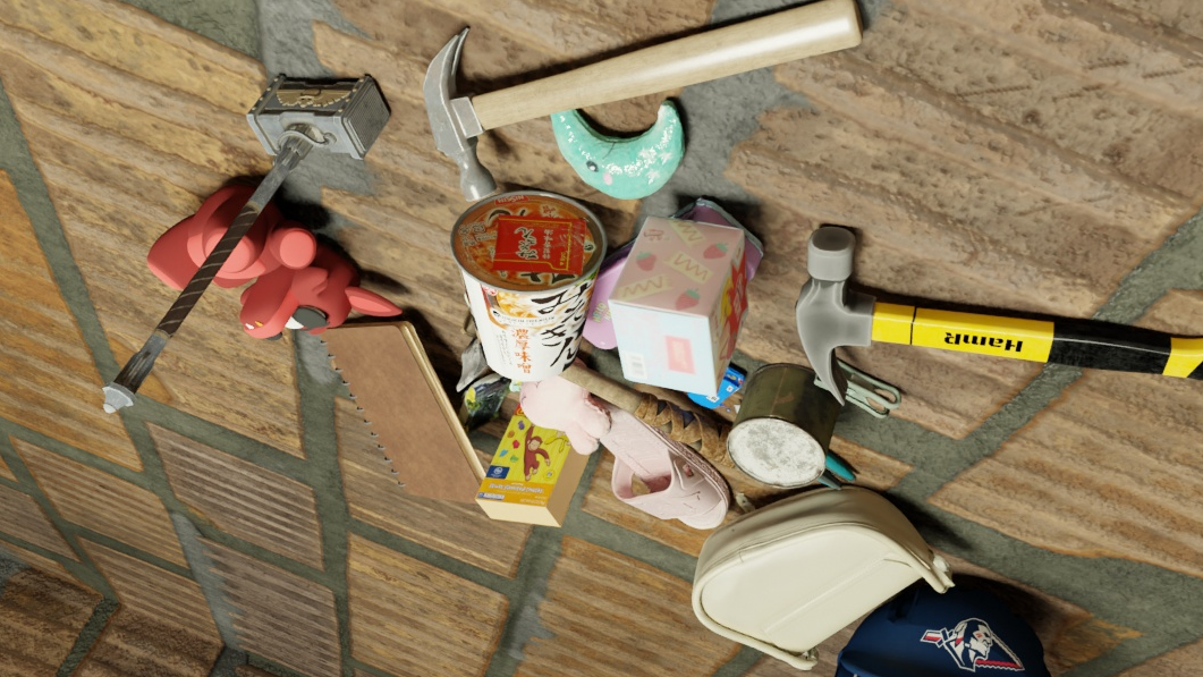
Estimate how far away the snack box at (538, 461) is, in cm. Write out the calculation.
Opposite edges: (555, 429), (512, 522)
Real size ≈ 11.0 cm
Size in pixels = √((555 − 512)² + (522 − 429)²) = 102 px
Focal length ≈ 1040 px
Depth = focal length × real size ÷ size in pixels = 1040 × 11.0 ÷ 102 = 112.2 cm
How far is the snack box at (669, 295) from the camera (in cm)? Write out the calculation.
Opposite edges: (675, 218), (676, 391)
Real size ≈ 13.1 cm
Size in pixels = √((676 − 675)² + (391 − 218)²) = 173 px
Depth = focal length × real size ÷ size in pixels = 1040 × 13.1 ÷ 173 = 78.8 cm
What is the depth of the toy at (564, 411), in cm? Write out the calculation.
Opposite edges: (522, 383), (605, 436)
Real size ≈ 9.9 cm
Size in pixels = √((605 − 522)² + (436 − 383)²) = 98 px
Depth = focal length × real size ÷ size in pixels = 1040 × 9.9 ÷ 98 = 105.1 cm
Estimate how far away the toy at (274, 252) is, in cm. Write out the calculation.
Opposite edges: (219, 188), (389, 317)
Real size ≈ 20.7 cm
Size in pixels = √((389 − 219)² + (317 − 188)²) = 213 px
Depth = focal length × real size ÷ size in pixels = 1040 × 20.7 ÷ 213 = 101.1 cm
